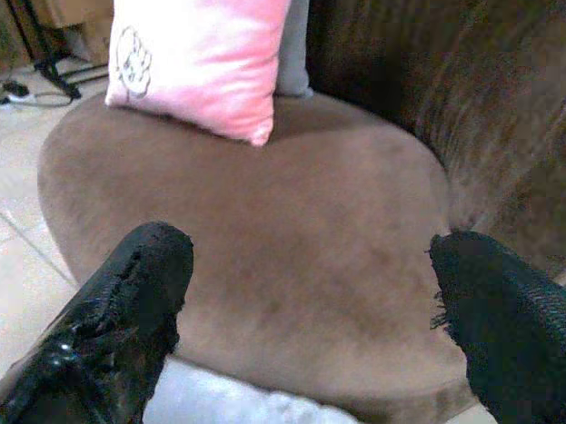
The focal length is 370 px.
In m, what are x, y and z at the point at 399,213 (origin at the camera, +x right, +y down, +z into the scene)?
(0.132, 0.002, 0.417)

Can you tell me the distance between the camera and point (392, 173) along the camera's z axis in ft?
1.571

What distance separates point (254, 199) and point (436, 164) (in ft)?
0.902

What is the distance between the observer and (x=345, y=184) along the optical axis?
443mm

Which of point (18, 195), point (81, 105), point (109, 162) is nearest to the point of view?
point (109, 162)

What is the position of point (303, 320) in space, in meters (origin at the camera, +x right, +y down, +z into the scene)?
(0.018, 0.094, 0.319)

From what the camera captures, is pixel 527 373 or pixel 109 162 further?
pixel 109 162

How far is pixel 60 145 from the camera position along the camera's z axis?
1.686 feet

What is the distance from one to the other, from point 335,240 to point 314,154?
15.4cm

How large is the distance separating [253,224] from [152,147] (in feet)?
0.630

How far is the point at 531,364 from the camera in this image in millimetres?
65

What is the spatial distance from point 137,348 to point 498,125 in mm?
369

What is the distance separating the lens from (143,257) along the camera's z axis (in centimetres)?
7.8

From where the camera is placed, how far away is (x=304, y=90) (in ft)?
2.117

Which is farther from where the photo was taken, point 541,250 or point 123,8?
point 123,8

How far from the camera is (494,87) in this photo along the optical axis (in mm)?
373

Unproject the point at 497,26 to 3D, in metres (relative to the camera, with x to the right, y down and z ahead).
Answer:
(0.245, -0.212, 0.416)

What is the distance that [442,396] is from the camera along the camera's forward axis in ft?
1.067

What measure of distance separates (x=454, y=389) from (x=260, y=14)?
441 millimetres

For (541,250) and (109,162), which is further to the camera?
(109,162)

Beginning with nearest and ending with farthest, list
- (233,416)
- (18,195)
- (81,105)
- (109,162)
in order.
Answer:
(233,416), (109,162), (81,105), (18,195)

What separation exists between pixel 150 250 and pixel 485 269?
0.072 m

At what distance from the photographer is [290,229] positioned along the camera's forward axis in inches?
14.95
